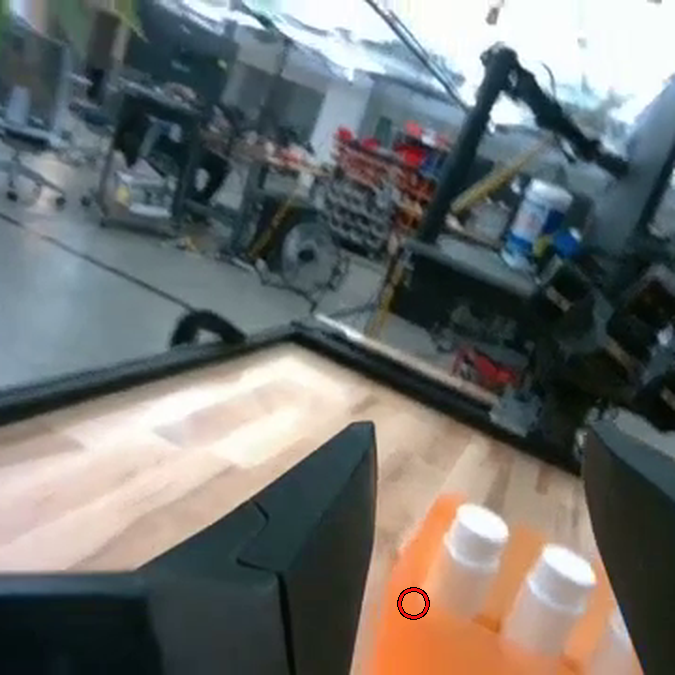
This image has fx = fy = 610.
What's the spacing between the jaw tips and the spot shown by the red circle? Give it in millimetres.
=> 240
